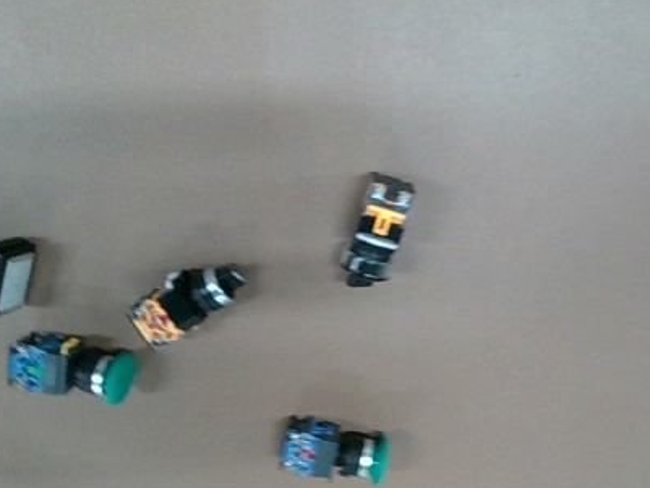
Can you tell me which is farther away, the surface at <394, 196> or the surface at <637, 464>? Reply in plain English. The surface at <637, 464>, it's more distant.
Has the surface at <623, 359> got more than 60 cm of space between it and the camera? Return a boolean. false
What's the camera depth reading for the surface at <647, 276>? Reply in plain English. Its depth is about 43 cm.
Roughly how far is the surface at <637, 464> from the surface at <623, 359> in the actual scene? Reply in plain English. It comes to 10 cm.
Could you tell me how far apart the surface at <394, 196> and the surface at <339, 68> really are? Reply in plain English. That's roughly 9 cm.
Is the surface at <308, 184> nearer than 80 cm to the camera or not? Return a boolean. true
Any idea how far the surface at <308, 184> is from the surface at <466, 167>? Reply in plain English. That's roughly 11 cm.
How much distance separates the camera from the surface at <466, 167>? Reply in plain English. Roughly 42 cm.
